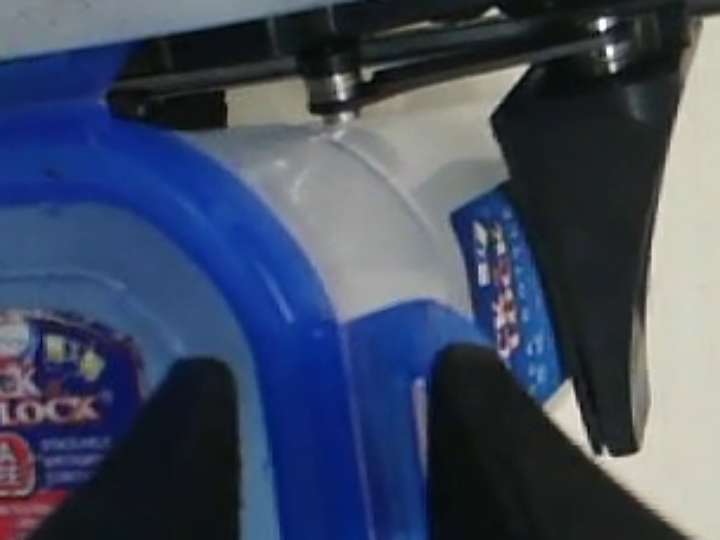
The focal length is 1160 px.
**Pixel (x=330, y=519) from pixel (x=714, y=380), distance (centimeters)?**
~20.8 cm

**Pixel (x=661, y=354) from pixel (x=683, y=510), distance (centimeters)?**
~4.1 cm

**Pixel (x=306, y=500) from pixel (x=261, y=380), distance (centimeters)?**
~1.3 cm

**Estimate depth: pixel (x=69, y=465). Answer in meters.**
~0.130 m

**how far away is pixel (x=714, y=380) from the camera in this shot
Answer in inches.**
~12.2 in

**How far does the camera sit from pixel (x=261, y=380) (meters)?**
~0.120 m

